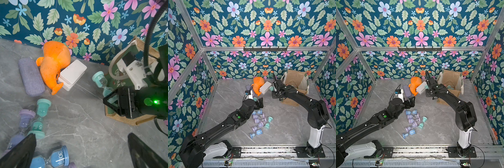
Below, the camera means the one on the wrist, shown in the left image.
- how far do I still have to push forward to be even with the orange plush toy at [53, 64]
a) 29.3 centimeters
b) 58.2 centimeters
c) 115.8 centimeters
d) 14.7 centimeters
- a)
- How far away is the lilac-grey case at [31, 77] from the hand's fingertips?
a) 41.9 centimeters
b) 29.4 centimeters
c) 20.6 centimeters
- b)
- How far do I need to slide sideways to line up with the orange plush toy at [53, 64]?
a) 11.3 centimeters left
b) 11.3 centimeters right
- a)
